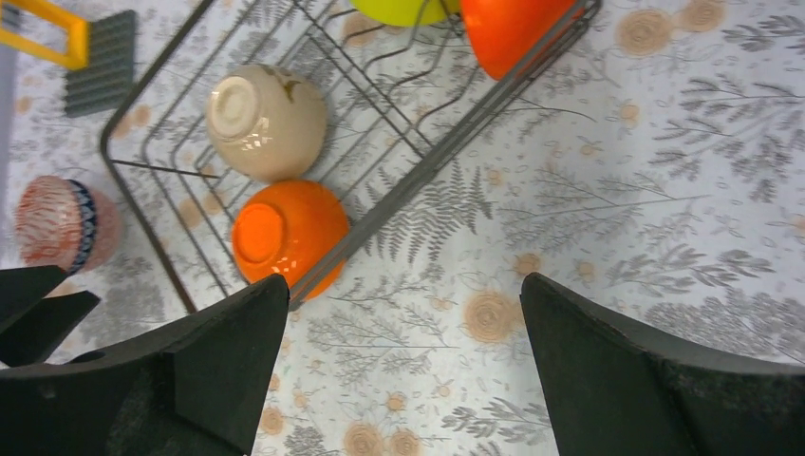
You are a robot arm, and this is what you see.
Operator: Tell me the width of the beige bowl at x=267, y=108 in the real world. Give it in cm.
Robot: 10.6 cm
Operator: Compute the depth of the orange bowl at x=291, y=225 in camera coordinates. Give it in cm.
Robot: 34.3 cm
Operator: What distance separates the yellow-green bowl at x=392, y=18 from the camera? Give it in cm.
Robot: 32.3 cm
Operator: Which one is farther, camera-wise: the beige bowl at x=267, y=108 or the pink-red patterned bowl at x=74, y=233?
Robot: the pink-red patterned bowl
